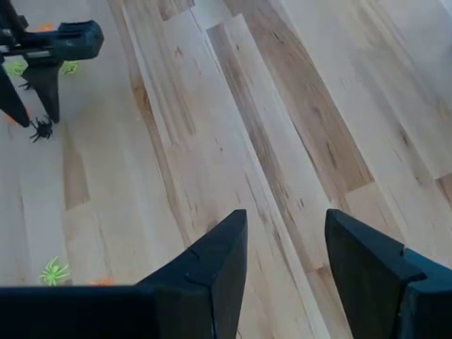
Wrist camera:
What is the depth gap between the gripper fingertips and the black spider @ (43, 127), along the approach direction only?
25.9 cm
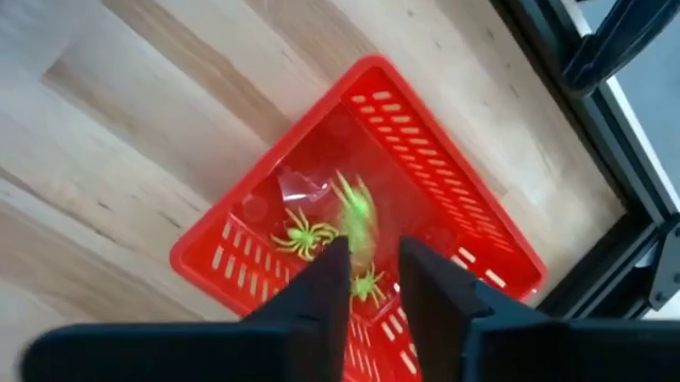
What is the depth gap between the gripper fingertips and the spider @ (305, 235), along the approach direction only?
8.0 cm
